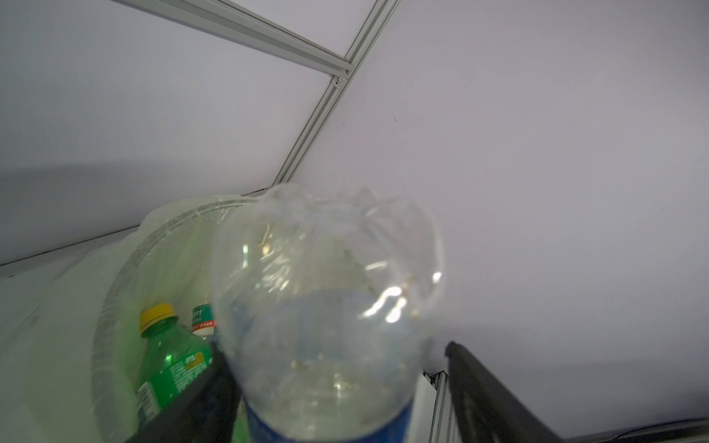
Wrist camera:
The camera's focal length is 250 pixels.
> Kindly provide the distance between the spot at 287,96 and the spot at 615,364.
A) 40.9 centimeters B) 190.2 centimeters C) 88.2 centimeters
C
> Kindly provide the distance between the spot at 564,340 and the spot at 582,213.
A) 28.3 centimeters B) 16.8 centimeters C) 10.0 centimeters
A
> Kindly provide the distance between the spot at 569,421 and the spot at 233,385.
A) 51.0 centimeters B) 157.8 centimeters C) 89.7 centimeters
C
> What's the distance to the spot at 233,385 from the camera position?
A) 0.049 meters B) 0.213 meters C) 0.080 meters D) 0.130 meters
C
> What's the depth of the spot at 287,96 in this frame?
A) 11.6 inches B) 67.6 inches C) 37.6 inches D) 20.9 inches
D
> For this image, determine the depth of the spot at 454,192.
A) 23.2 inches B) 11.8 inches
A
